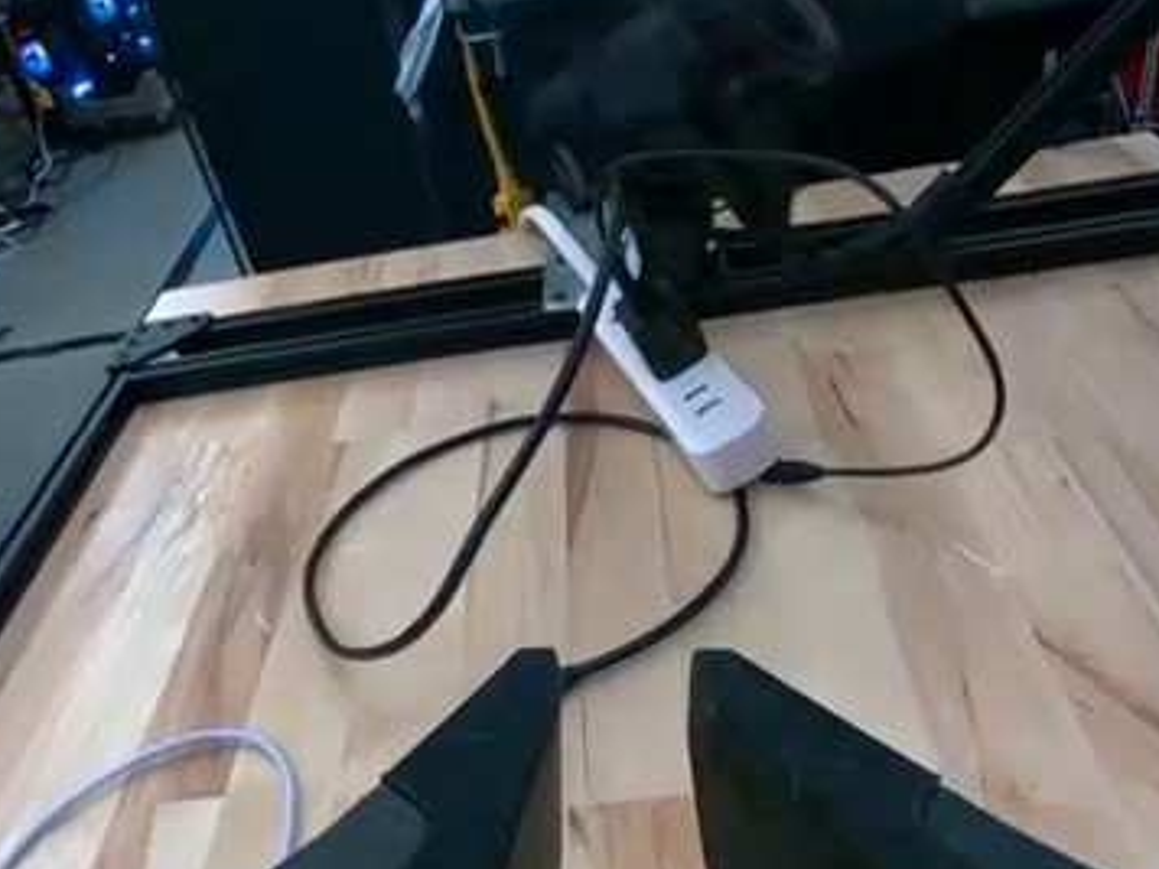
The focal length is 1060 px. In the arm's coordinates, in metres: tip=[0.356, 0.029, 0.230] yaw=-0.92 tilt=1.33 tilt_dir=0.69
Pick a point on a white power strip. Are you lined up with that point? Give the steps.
White power strip: at (704, 405)
Spot straight below the gripper: below the picture
Offset right in the picture ≈ 0.043 m
Offset up in the picture ≈ 0.378 m
Picture right, in the arm's axes = (cos(yaw), sin(yaw)) = (cos(-0.92), sin(-0.92)) = (0.606, -0.796)
Picture up, in the arm's axes = (-sin(yaw), cos(yaw)) = (0.796, 0.606)
Move = offset right · picture right + offset up · picture up = 0.043 · (0.606, -0.796) + 0.378 · (0.796, 0.606) = (0.327, 0.195) m
Goal = tip + move = (0.356, 0.029) + (0.327, 0.195) = (0.683, 0.224) m
Distance to move = √(0.327² + 0.195²) = 0.381 m
Lined up (within 0.02 m)? 0.381 ≥ 0.02, so no
